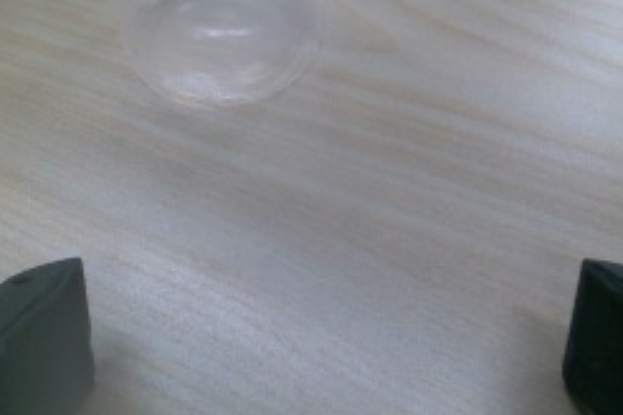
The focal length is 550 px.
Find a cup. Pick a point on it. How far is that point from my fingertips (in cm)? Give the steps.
Where the fingertips would meet: pixel (323, 284), depth ≈ 11.2 cm
Cup: pixel (224, 6), depth ≈ 15.2 cm
Ahead = object depth − fingertip depth = 15.2 − 11.2 = 4.0 cm
Right of the fingertips ≈ -2.4 cm
Down from the fingertips ≈ -7.5 cm
Straight-line distance = √(ahead² + right² + down²) = √(4.0² + (-2.4)² + (-7.5)²) = 8.8 cm
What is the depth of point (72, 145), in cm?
13.0
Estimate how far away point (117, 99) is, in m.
0.136
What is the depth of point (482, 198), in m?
0.123
